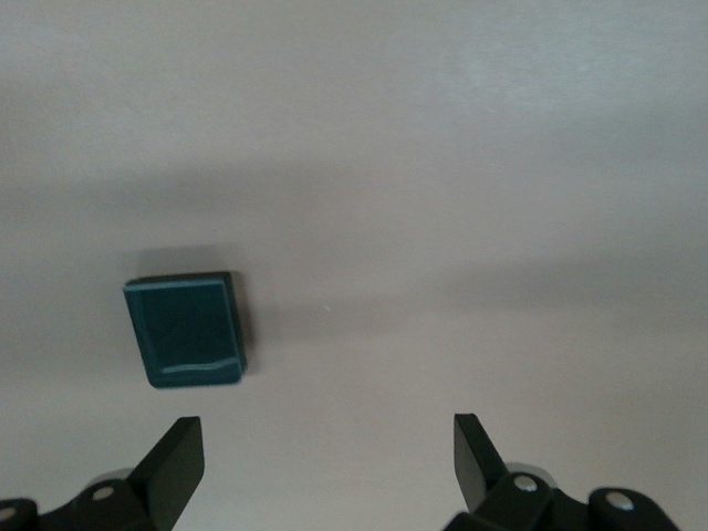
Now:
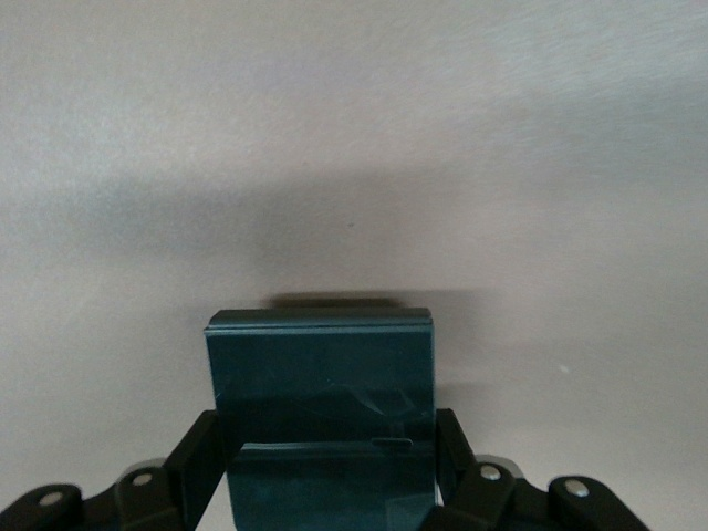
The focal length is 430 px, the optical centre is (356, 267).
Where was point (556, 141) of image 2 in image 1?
[308, 193]
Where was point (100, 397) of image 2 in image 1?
[74, 321]
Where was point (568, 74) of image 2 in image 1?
[310, 163]
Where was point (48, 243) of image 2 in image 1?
[45, 234]
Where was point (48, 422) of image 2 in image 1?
[42, 336]
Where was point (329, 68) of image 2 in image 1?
[196, 153]
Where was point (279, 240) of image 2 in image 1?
[174, 236]
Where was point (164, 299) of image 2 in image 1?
[112, 266]
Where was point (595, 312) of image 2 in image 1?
[336, 277]
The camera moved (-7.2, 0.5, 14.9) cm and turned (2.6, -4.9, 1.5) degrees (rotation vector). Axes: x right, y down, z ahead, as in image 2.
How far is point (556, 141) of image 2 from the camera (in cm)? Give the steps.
Match in image 1: (308, 193)
Lens distortion: small
Without the rotation = (308, 193) rotated by (-2.6, 4.9, -1.5) degrees = (344, 214)
Shift in x = 344 − 556 = -212 px
Pixels from centre = 344 − 356 = -12 px
Depth = (focal length × move right − pixels from centre × move ahead) ÷ shift = (430 × (-7.2) − (-12) × 14.9) ÷ (-212) = (-3096 − (-178.8)) ÷ (-212) = -2917.2 ÷ (-212) = 13.8 cm
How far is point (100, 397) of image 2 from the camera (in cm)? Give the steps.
Match in image 1: (74, 321)
Lens distortion: small
Without the rotation = (74, 321) rotated by (-2.6, 4.9, -1.5) degrees = (124, 344)
Shift in y = 344 − 397 = -53 px
Pixels from centre = 344 − 267 = 77 px
Depth = (focal length × move down − pixels from centre × move ahead) ÷ shift = (430 × 0.5 − 77 × 14.9) ÷ (-53) = (215 − 1147.3) ÷ (-53) = -932.3 ÷ (-53) = 17.6 cm
